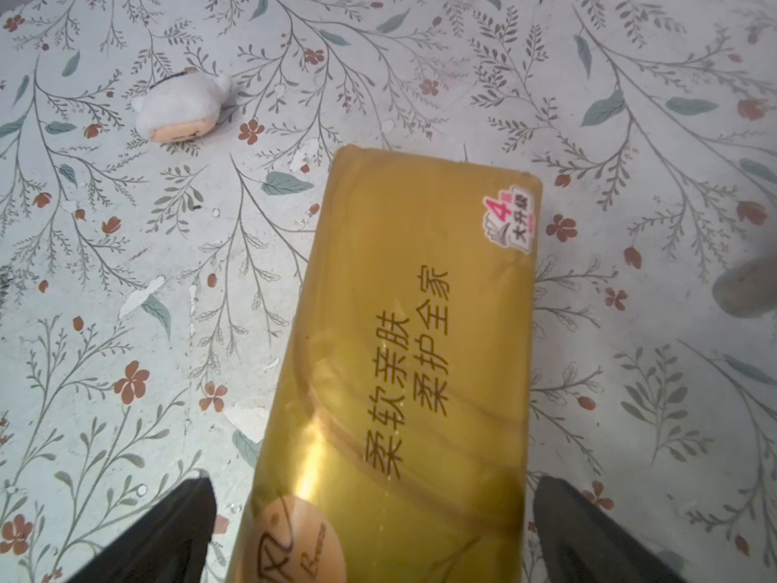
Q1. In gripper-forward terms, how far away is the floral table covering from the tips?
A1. 13.7 centimetres

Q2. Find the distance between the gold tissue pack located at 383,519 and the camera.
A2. 8.8 centimetres

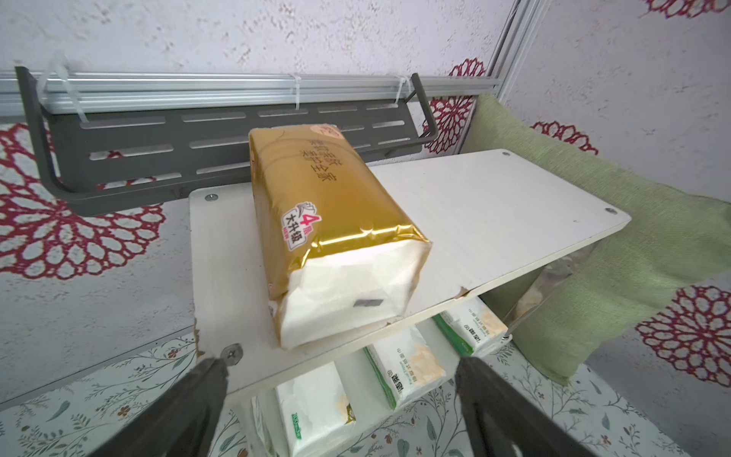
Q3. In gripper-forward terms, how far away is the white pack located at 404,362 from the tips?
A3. 19.0 centimetres

